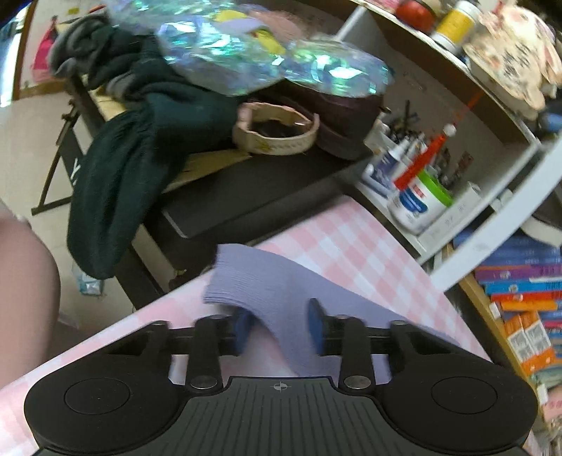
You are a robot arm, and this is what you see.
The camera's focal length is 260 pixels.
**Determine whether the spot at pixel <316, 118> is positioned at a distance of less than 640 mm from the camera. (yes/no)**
yes

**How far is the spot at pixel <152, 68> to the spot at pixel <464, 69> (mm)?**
It comes to 441 mm.

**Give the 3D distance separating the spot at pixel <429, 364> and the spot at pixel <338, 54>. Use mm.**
Roughly 271 mm in a straight line.

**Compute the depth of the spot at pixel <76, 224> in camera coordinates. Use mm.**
Looks like 189 mm.

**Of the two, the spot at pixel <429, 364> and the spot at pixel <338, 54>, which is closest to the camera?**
The spot at pixel <429, 364> is nearer the lens.

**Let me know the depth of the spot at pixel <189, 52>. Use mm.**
Estimated at 145 mm.

